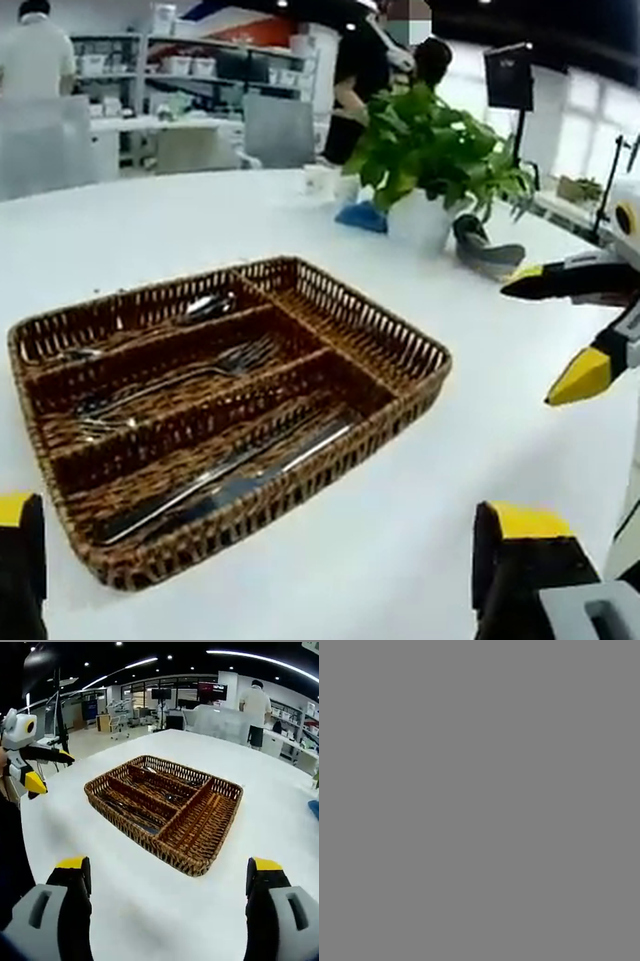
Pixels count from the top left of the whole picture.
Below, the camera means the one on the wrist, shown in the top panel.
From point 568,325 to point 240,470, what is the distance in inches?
25.01

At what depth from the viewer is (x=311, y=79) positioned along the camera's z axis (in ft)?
15.129

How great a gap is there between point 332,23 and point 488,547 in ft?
20.083

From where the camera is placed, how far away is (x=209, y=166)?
2691 millimetres

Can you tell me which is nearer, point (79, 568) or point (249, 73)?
point (79, 568)

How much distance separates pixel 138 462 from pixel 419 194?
65.3 cm

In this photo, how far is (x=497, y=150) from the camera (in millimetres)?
593

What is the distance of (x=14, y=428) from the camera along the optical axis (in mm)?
237

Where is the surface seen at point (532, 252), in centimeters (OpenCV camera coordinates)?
(60.8, -18.4, 98.4)

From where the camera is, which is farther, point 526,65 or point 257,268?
point 526,65

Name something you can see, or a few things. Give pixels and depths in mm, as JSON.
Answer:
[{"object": "brown wicker cutlery tray", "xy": [400, 348], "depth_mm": 409}, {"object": "potted green plant", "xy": [433, 157], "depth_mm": 620}]

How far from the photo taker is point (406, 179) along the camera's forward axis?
2.178 ft

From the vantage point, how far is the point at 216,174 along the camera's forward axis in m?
1.047

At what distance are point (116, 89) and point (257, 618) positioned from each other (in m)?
4.530

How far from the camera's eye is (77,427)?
10.11 inches

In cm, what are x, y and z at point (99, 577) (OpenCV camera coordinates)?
(-11.6, 14.6, 15.8)

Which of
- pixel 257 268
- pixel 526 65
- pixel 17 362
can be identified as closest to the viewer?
pixel 17 362

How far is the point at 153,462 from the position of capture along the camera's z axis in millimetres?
251
